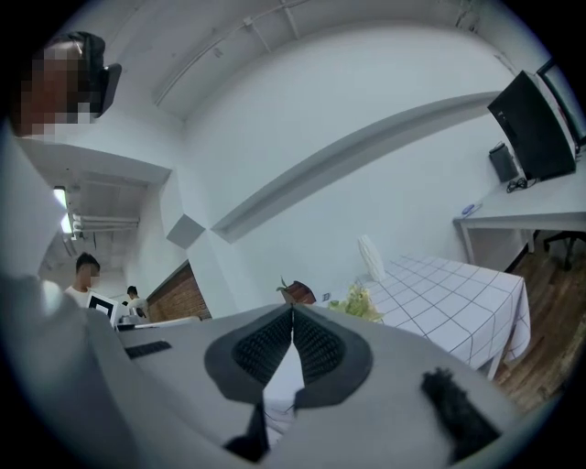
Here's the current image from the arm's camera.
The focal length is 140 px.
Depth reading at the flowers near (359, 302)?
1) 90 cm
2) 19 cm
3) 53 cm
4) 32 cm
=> 4)
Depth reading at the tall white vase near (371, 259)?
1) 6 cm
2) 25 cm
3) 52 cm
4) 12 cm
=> 3)
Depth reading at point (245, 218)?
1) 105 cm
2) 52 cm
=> 1)
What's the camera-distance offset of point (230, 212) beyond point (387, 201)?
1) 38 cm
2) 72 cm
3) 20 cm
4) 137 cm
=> 3)
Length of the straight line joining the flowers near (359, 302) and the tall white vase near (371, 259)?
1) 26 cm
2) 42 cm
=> 1)
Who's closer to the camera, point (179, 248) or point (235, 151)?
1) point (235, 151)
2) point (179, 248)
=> 1)
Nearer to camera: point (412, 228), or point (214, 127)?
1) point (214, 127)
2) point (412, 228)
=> 2)
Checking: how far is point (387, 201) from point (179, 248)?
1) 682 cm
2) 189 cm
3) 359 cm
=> 2)
